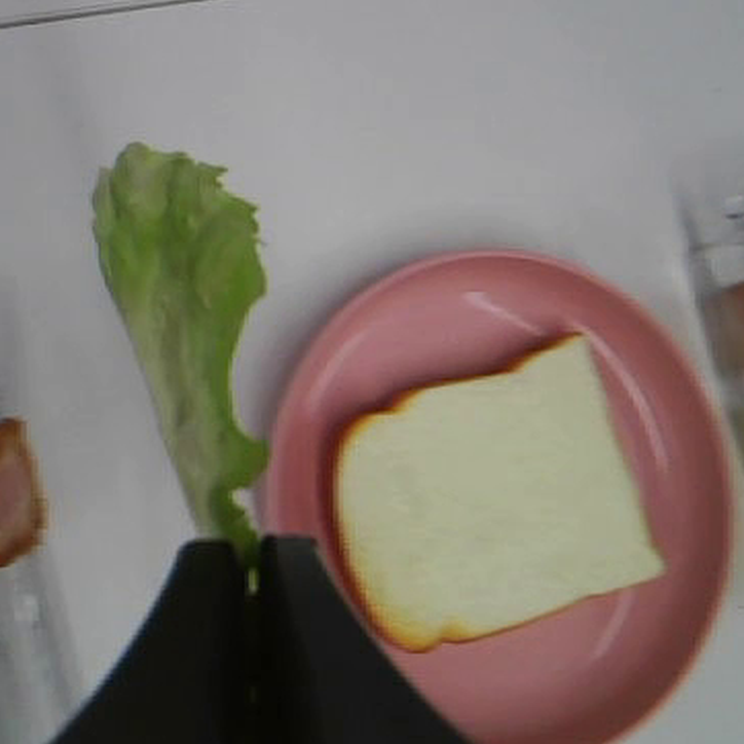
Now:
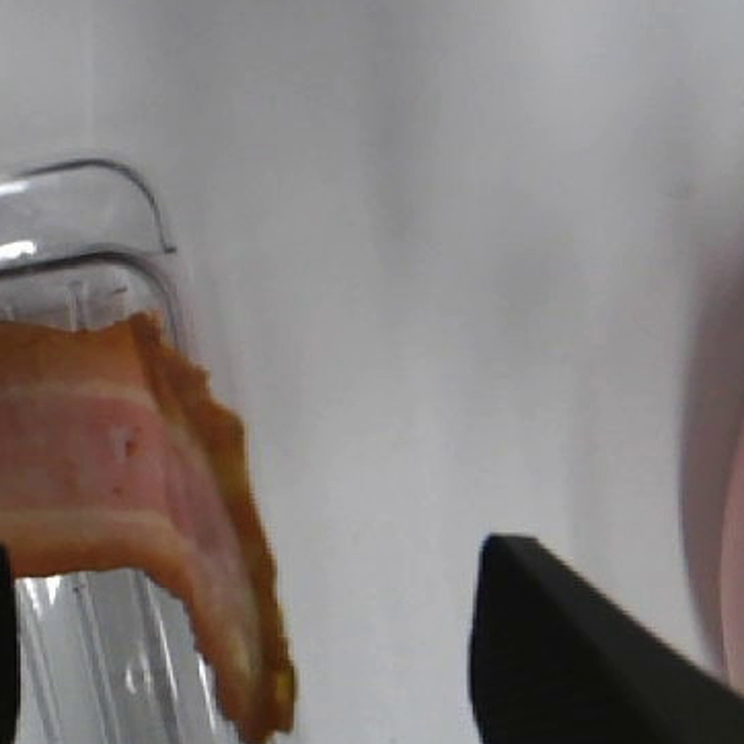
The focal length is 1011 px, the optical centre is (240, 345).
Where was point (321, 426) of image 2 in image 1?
[83, 509]
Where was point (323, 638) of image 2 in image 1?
[94, 623]
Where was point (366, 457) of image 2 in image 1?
[108, 523]
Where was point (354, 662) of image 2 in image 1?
[112, 636]
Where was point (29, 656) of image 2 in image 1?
out of view
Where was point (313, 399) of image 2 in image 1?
[78, 496]
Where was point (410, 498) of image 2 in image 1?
[132, 543]
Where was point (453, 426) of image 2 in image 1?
[149, 504]
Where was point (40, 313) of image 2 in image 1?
out of view
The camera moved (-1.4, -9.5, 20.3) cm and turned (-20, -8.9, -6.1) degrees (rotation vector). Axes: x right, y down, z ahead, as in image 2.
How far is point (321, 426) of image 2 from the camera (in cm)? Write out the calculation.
Match in image 1: (83, 509)
Lens distortion: small
Without the rotation = (83, 509) rotated by (20, 8.9, 6.1) degrees = (245, 143)
Parallax in y = 143 - 426 = -283 px
Pixels from centre = 143 - 345 = -202 px
Depth = (focal length * move down - pixels from centre * move ahead) / parallax = (1011 * (-9.5) - (-202) * 20.3) / (-283) = (-9604.5 - (-4100.6)) / (-283) = -5503.9 / (-283) = 19.4 cm
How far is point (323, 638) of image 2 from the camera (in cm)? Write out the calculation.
Match in image 1: (94, 623)
Lens distortion: small
Without the rotation = (94, 623) rotated by (20, 8.9, 6.1) degrees = (246, 254)
Parallax in y = 254 - 638 = -384 px
Pixels from centre = 254 - 345 = -91 px
Depth = (focal length * move down - pixels from centre * move ahead) / parallax = (1011 * (-9.5) - (-91) * 20.3) / (-384) = (-9604.5 - (-1847.3)) / (-384) = -7757.2 / (-384) = 20.2 cm
